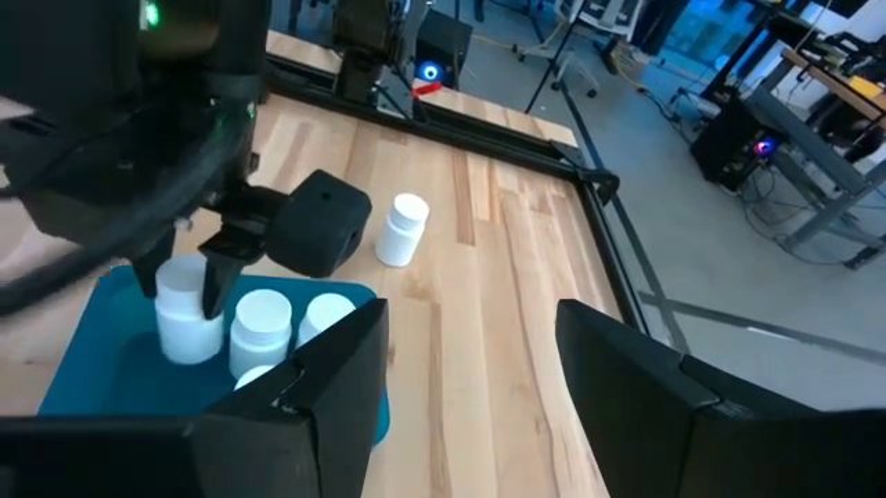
| the round cap at (410,212) width, estimated | 4 cm |
